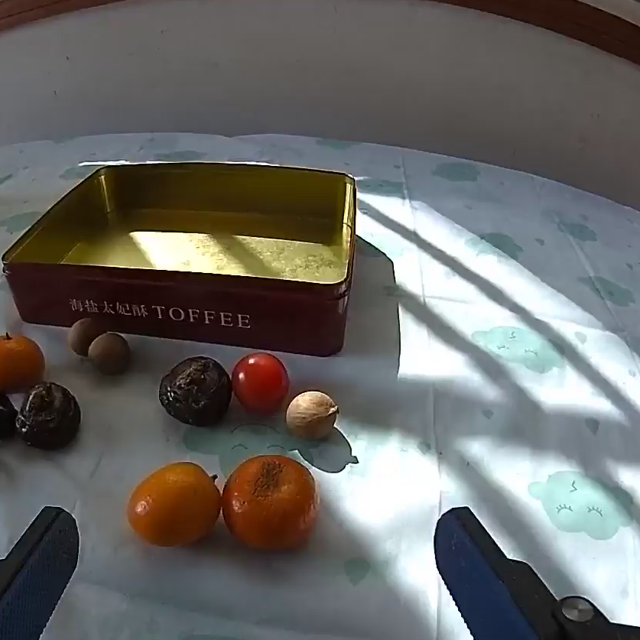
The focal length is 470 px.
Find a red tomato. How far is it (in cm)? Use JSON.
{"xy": [261, 381], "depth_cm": 24.0}
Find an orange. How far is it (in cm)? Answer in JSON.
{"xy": [269, 498], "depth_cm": 18.4}
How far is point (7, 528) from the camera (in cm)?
20.1
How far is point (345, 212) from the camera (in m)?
0.378
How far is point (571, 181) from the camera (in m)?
0.592
